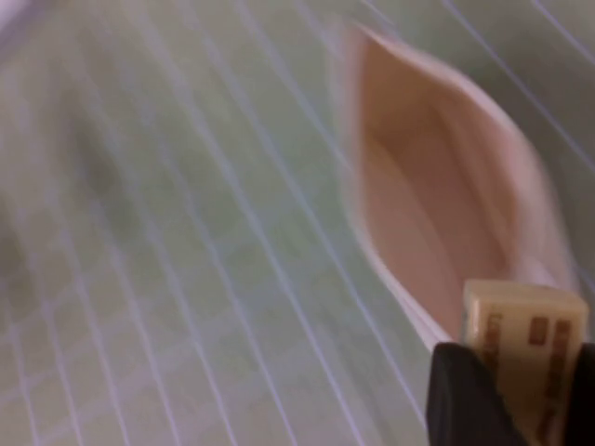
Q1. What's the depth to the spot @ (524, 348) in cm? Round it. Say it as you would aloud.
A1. Eleven centimetres.

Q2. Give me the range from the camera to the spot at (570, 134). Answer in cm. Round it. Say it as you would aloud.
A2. Thirty-five centimetres.

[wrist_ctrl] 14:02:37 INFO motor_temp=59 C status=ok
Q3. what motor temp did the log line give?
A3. 59 c

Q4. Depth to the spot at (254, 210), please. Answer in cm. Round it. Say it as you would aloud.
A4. Forty-three centimetres.

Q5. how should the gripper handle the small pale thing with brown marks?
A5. keep a steady but gentle grip on its sides so it doesn't slip or get squashed.

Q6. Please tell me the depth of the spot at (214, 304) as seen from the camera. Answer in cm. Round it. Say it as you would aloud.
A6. Forty-two centimetres.

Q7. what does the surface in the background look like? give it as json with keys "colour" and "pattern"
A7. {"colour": "grey-green", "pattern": "pale lines"}

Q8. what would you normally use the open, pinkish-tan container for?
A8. it's normally used for holding or storing small things.

